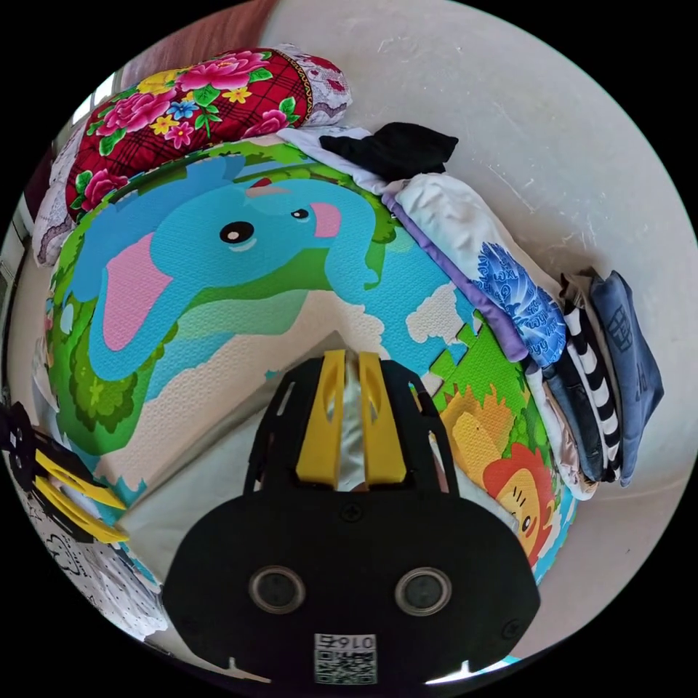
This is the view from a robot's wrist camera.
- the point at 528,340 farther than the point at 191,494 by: 4.6 inches
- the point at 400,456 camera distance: 2.5 inches
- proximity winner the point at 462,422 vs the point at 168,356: the point at 168,356
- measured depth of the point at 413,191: 10.5 inches
